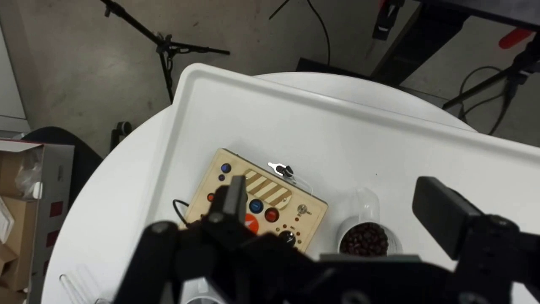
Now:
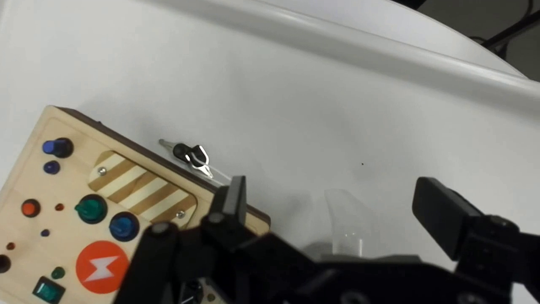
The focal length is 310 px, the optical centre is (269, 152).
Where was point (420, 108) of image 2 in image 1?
[407, 144]
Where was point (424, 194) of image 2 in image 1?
on the gripper
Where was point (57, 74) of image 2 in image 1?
[215, 130]
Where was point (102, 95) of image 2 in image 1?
[237, 140]
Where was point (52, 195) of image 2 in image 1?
hidden
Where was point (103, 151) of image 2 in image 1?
[245, 169]
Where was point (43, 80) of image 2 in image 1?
[208, 133]
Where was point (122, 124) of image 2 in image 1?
[248, 155]
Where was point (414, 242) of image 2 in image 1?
[406, 217]
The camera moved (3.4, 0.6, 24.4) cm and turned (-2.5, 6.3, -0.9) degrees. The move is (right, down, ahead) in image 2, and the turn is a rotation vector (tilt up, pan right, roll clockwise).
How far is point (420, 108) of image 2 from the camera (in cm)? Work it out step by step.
Same point in image 1: (407, 144)
Lens distortion: small
Corrected for the turn = (407, 144) rotated by (2.5, -6.3, 0.9) degrees = (368, 133)
Disparity in x = 368 - 420 = -52 px
Pixels from centre = 368 - 269 = 99 px
Depth = (focal length * move right - pixels from centre * move ahead) / disparity = (310 * 3.4 - 99 * 24.4) / (-52) = (1054 - 2415.6) / (-52) = -1361.6 / (-52) = 26.2 cm
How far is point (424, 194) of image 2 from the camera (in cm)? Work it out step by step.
Same point in image 1: it moves with the camera, so can't triangulate
Depth by eye: about 15.1 cm
